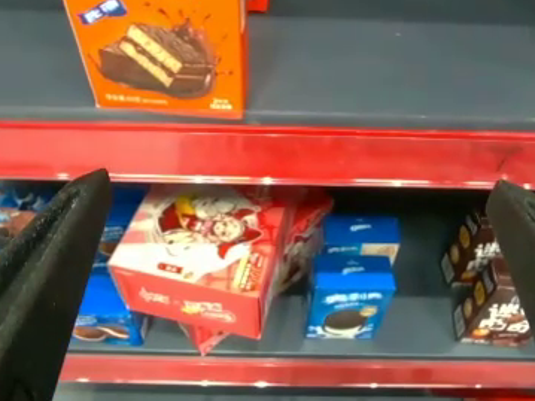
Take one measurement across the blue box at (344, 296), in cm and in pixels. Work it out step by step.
Physical span: about 9.7 cm
Edges: (312, 295), (391, 299)
Span in pixels = sqrt((391 - 312)^2 + (299 - 295)^2) = 79 px
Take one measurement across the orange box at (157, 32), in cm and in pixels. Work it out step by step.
Physical span: about 10.2 cm
Edges: (75, 32), (245, 32)
Span in pixels = 245 - 75 = 170 px
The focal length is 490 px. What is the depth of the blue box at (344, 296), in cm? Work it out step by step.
Distance = focal length * physical span / span in pixels = 490 * 9.7 / 79 = 60.2 cm
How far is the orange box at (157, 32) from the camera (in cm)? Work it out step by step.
Distance = focal length * physical span / span in pixels = 490 * 10.2 / 170 = 29.4 cm
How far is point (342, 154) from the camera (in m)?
0.334
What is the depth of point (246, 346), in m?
0.673
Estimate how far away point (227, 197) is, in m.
0.526
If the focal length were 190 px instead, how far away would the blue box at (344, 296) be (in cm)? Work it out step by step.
Distance = focal length * physical span / span in pixels = 190 * 9.7 / 79 = 23.3 cm
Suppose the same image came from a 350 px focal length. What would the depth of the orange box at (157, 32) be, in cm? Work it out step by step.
Distance = focal length * physical span / span in pixels = 350 * 10.2 / 170 = 21.0 cm
